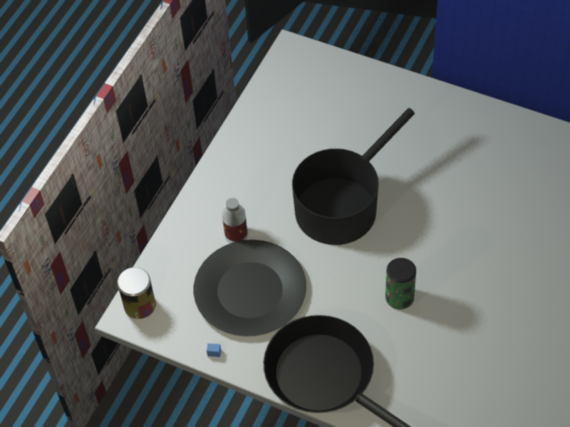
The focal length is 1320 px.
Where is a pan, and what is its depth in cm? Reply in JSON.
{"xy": [322, 366], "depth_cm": 289.3}
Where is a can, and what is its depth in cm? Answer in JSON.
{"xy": [136, 292], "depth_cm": 289.6}
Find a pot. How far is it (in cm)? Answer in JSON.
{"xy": [339, 191], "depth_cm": 316.1}
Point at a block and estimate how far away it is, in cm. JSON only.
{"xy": [214, 350], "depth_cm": 290.2}
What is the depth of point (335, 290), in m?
3.009
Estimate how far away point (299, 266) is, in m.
3.029
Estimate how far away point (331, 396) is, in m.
2.851
